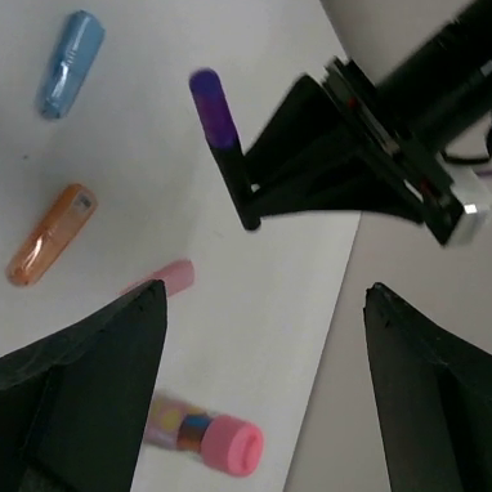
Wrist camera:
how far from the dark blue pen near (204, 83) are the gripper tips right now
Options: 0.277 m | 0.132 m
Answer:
0.132 m
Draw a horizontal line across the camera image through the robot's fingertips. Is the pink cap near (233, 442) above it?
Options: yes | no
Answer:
no
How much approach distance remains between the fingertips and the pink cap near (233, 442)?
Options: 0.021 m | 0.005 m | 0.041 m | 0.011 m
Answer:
0.041 m
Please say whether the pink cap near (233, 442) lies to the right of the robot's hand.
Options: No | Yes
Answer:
No
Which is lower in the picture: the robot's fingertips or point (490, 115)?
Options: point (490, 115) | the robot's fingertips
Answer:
the robot's fingertips
